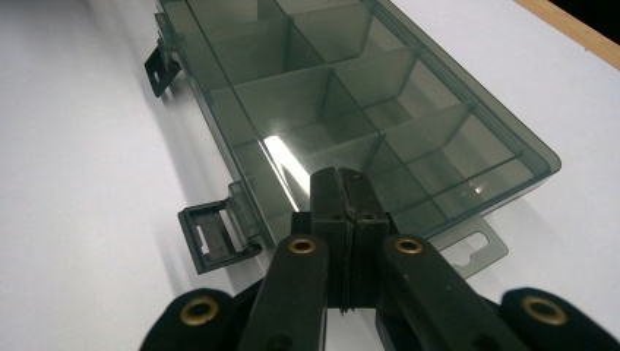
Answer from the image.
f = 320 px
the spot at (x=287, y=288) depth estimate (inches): 2.3
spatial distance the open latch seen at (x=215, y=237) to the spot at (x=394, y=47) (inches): 6.6
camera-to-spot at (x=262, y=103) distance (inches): 6.4
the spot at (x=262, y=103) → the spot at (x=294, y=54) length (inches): 2.0
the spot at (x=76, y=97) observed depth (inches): 7.4
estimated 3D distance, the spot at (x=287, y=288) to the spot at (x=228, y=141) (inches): 3.3
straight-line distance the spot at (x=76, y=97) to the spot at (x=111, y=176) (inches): 2.6
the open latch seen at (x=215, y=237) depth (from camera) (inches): 4.8
